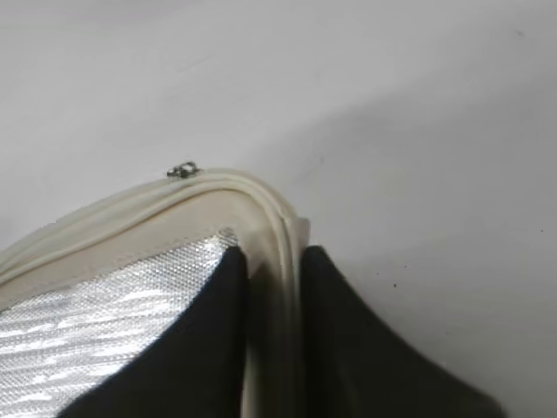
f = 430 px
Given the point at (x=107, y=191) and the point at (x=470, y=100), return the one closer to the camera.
The point at (x=470, y=100).
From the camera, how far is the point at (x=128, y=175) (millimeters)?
330 millimetres.
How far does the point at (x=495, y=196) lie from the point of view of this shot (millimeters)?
223 millimetres.
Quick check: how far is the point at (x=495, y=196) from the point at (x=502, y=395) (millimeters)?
95 millimetres.
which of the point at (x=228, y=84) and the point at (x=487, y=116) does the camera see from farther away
The point at (x=228, y=84).
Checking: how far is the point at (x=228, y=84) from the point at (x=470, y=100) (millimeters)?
171 millimetres.
